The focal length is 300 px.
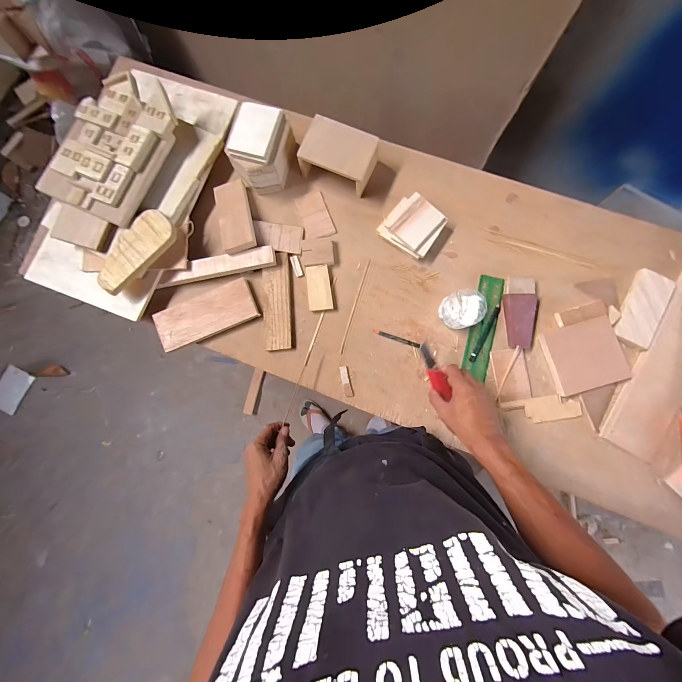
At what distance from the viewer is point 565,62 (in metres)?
0.64

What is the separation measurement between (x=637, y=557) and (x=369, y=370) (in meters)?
1.54

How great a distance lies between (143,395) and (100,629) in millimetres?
967

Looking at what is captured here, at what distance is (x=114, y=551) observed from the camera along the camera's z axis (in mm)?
1271

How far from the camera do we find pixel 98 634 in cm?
124.4

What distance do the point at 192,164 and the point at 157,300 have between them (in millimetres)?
278

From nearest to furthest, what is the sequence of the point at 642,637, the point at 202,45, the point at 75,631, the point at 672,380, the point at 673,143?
the point at 642,637 < the point at 672,380 < the point at 673,143 < the point at 202,45 < the point at 75,631

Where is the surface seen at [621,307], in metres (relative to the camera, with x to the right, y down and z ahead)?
(0.512, -0.061, 0.547)

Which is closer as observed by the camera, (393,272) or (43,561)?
(393,272)

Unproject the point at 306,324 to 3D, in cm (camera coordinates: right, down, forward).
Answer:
(-6.7, -3.4, 59.1)

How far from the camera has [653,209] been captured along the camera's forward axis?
755 mm

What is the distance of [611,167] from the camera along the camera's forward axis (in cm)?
77.0

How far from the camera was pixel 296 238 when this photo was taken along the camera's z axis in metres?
0.60

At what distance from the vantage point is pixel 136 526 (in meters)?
1.29

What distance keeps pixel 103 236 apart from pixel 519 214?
79.2 cm

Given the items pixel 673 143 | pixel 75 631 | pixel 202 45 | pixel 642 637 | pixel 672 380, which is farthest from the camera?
pixel 75 631

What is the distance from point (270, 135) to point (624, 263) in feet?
2.27

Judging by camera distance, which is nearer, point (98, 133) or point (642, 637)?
point (642, 637)

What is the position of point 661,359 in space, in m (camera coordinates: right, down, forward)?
(0.563, 0.033, 0.527)

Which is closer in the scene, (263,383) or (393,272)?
(393,272)

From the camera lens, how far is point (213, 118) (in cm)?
61.8

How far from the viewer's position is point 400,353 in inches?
22.60

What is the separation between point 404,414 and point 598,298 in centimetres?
42.0
